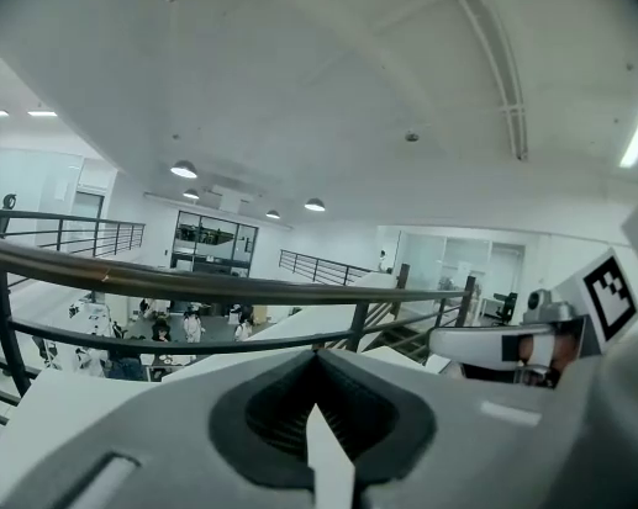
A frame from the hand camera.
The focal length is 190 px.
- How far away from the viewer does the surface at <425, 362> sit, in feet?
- ~5.8 feet
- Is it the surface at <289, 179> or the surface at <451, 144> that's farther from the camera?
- the surface at <289, 179>
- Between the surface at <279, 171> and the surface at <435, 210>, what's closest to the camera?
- the surface at <435, 210>
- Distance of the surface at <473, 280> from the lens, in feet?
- ~9.1 feet
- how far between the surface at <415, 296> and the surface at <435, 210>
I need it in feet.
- ~11.8 feet
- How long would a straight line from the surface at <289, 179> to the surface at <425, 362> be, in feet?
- ~19.4 feet
